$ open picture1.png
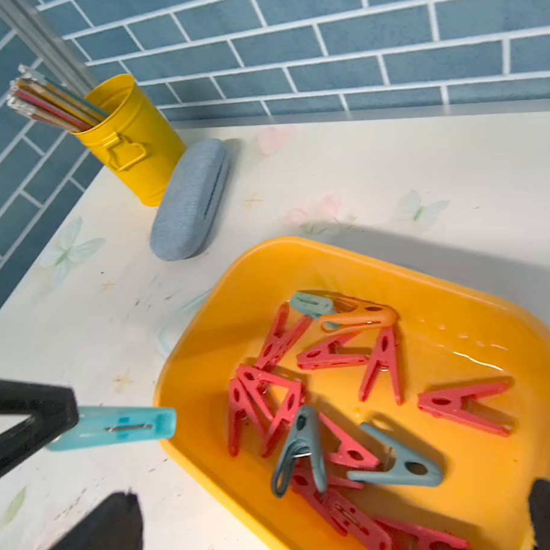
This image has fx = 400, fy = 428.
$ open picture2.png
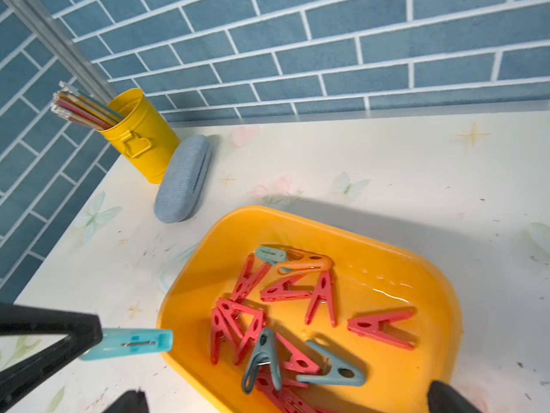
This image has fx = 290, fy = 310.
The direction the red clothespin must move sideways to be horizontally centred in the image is left.
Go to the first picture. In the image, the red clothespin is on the right.
